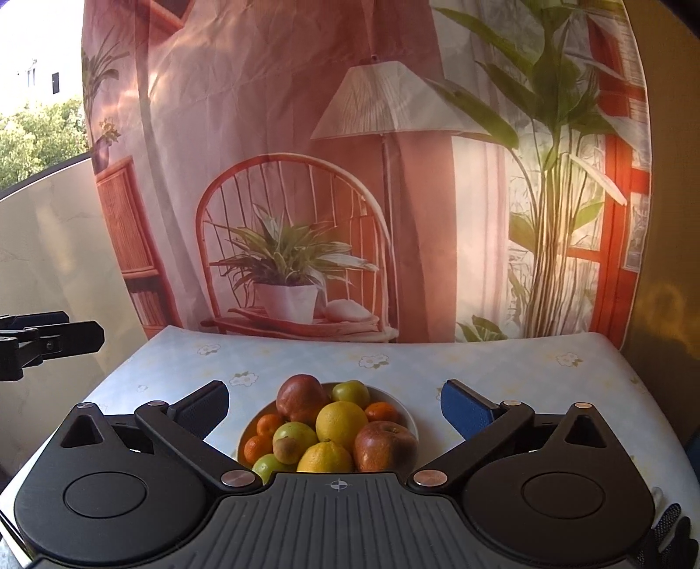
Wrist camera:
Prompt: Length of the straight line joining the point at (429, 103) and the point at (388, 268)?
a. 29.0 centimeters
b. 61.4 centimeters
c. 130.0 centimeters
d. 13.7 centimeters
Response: a

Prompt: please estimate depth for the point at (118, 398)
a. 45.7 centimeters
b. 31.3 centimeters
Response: a

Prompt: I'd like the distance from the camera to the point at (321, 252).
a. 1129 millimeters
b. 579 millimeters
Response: b

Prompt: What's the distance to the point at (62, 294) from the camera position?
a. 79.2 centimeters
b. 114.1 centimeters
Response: a

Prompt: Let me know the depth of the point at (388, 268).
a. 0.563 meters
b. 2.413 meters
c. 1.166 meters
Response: a

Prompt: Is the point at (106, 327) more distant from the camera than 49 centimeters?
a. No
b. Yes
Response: b

